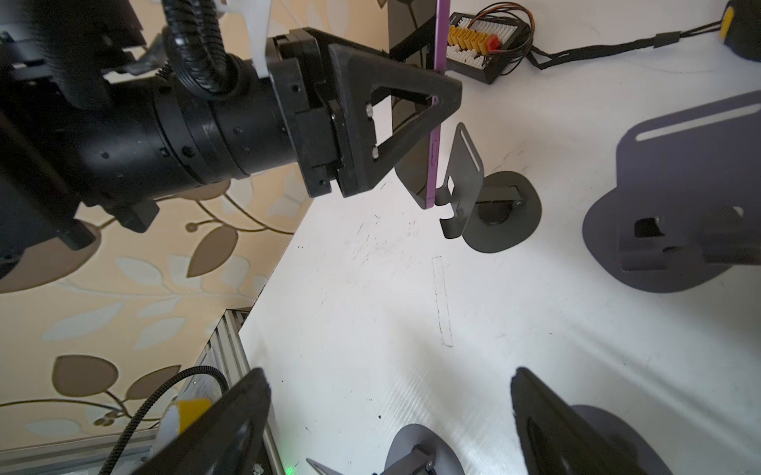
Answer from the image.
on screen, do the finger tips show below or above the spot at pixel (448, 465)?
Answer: Above
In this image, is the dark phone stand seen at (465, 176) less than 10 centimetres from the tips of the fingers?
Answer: Nope
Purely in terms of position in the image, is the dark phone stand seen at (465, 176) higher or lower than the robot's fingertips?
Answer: Higher
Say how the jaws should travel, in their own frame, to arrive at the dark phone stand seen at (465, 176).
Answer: 6.3 centimetres right; 2.7 centimetres up; 14.8 centimetres forward
